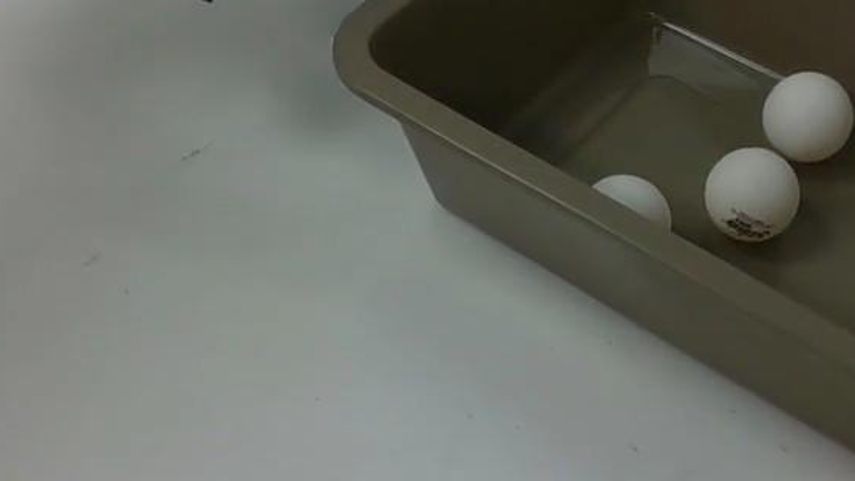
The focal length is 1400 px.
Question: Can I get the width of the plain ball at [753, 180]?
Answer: about 4.0 cm

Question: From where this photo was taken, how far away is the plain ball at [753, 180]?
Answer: about 58.6 cm

